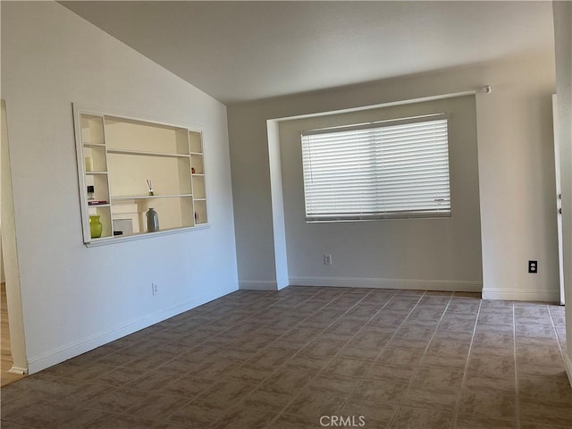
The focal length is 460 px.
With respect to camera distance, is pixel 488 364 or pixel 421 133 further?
pixel 421 133

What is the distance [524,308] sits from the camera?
13.9 ft

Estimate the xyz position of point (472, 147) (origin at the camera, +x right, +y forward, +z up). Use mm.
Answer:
(1975, 4895, 706)

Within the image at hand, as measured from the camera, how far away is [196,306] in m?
5.09

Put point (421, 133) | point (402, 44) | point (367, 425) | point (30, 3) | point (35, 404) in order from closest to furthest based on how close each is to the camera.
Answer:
1. point (367, 425)
2. point (35, 404)
3. point (30, 3)
4. point (402, 44)
5. point (421, 133)

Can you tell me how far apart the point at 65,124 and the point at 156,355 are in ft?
6.38

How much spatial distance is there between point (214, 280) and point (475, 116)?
3.41 m

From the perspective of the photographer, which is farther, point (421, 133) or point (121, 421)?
point (421, 133)

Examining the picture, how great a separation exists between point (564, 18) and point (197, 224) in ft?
12.8

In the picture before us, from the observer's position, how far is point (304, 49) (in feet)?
13.9

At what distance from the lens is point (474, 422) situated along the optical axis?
228cm

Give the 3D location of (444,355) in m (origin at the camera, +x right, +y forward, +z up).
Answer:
(1.10, 3.20, -0.97)

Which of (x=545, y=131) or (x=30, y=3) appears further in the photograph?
(x=545, y=131)

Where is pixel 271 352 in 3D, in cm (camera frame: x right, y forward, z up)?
(-11, 349, -104)

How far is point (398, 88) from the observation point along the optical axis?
4926 millimetres

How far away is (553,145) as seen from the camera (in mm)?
4320

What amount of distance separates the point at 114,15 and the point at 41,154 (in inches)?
50.7

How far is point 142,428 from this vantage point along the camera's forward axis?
2.43 m

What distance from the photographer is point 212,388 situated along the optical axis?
114 inches

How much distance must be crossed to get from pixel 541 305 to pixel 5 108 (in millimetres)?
4741

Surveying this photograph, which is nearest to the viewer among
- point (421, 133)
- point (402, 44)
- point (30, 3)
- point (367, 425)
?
point (367, 425)

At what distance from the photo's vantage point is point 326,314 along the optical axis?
176 inches

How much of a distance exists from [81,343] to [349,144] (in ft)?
11.6
